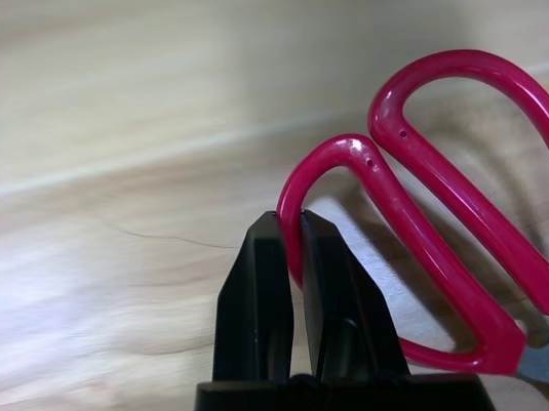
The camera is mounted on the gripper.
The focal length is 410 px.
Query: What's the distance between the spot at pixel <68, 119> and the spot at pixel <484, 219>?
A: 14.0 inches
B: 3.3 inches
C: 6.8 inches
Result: C
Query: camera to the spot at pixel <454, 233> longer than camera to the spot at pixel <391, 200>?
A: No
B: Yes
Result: B
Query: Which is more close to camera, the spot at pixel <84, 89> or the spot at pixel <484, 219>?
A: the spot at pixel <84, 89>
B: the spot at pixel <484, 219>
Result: B
